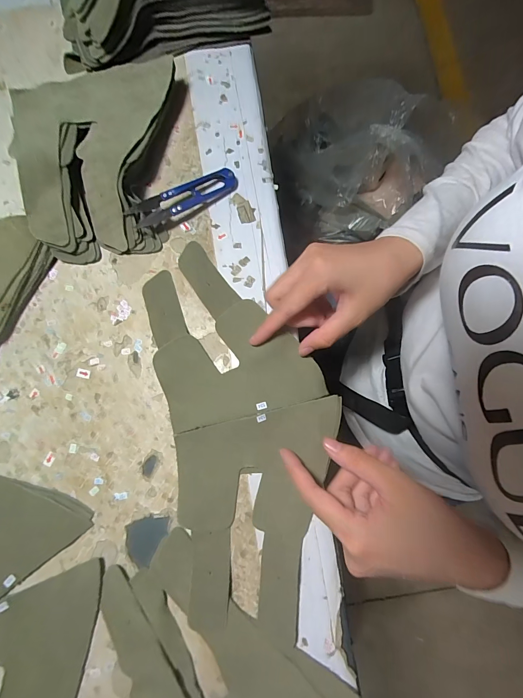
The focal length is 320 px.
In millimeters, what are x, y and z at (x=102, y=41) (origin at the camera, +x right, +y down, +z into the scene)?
(-149, -288, 314)

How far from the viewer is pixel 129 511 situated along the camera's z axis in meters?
0.26

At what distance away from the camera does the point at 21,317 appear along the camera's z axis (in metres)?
0.30

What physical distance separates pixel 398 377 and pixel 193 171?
28.8 cm

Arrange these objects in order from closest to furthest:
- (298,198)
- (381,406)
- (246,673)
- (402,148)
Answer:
(246,673) → (381,406) → (402,148) → (298,198)

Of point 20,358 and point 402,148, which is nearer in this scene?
point 20,358

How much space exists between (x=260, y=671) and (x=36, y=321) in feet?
1.09

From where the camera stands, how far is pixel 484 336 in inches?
7.10

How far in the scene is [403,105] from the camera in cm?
44.8

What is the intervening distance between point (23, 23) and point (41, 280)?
0.975 ft

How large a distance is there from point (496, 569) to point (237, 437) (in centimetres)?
18.8

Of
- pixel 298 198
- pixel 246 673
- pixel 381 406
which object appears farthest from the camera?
pixel 298 198

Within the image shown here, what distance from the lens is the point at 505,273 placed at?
0.17 m

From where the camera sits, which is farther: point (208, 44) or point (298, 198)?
point (298, 198)

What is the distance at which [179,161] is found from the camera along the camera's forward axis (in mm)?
320

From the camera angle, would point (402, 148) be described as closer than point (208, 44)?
No

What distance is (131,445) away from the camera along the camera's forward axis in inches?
10.67

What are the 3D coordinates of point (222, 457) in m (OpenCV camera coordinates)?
(-0.031, 0.087, 0.259)

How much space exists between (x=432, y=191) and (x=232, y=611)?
15.02 inches

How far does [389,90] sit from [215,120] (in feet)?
1.19

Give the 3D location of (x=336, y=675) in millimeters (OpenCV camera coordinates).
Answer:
(55, 238, 229)

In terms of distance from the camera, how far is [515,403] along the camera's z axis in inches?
6.57

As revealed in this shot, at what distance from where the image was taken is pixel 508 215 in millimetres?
172
